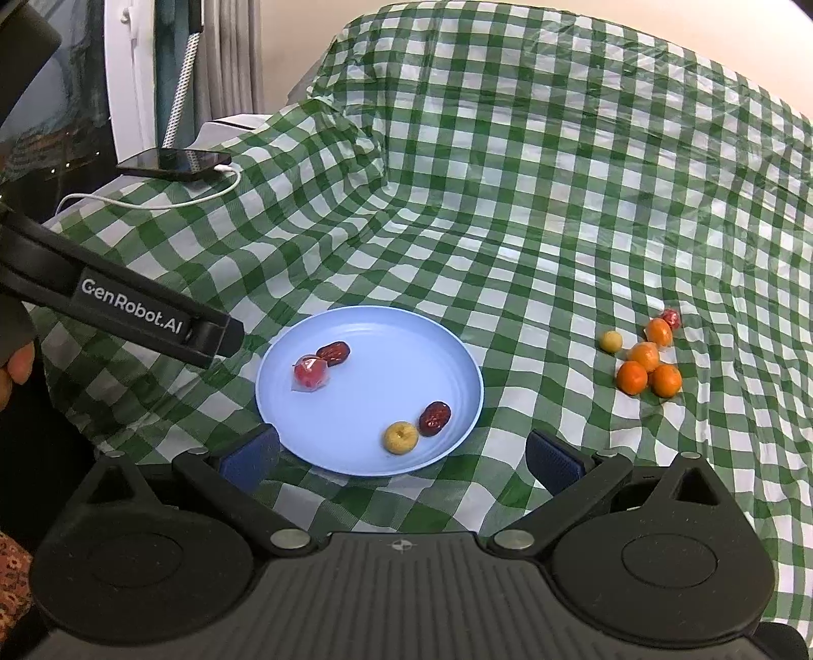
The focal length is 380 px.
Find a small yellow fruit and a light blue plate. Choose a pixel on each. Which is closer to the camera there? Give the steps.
Small yellow fruit: at (399, 436), depth ≈ 28.8 cm
Light blue plate: at (405, 363), depth ≈ 37.1 cm
Comparison: 28.8 < 37.1
Closer to the camera: small yellow fruit
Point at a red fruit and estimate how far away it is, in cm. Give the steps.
Pixel: (309, 369)
Edge pixels: (310, 355), (310, 390)
Size in pixels = 390 - 355 = 35 px
Physical size ≈ 3.2 cm
Distance = focal length · physical size / size in pixels = 380 · 3.2 / 35 = 34.7 cm
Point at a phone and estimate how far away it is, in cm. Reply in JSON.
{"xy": [162, 163], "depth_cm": 35.3}
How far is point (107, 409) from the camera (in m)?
0.255
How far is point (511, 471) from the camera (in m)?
0.274
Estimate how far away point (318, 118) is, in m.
0.517
